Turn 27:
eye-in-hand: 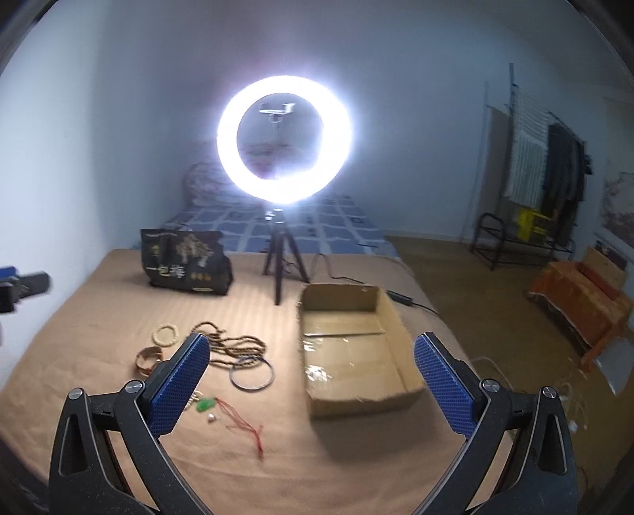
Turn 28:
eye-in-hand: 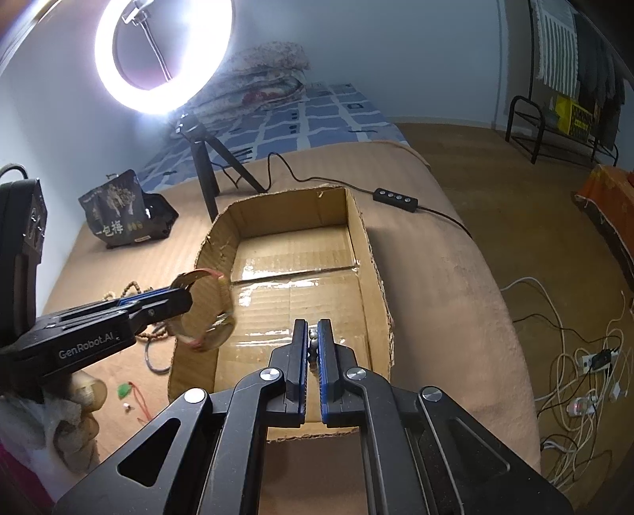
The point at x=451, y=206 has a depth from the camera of 34cm.
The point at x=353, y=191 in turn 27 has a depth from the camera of 172cm.
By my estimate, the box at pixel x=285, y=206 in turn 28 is 31cm from the camera.
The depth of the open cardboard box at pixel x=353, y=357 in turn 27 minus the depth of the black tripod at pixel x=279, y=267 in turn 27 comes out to -14cm.
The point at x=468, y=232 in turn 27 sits 190cm from the camera.
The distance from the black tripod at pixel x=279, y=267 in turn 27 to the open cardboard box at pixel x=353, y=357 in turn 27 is 25cm.
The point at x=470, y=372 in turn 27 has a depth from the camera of 7cm.
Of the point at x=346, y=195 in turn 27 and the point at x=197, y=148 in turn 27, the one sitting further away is the point at x=346, y=195 in turn 27.
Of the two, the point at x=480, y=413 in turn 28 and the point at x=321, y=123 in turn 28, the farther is the point at x=321, y=123 in turn 28.
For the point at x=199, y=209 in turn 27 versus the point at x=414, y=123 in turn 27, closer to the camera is the point at x=199, y=209 in turn 27.
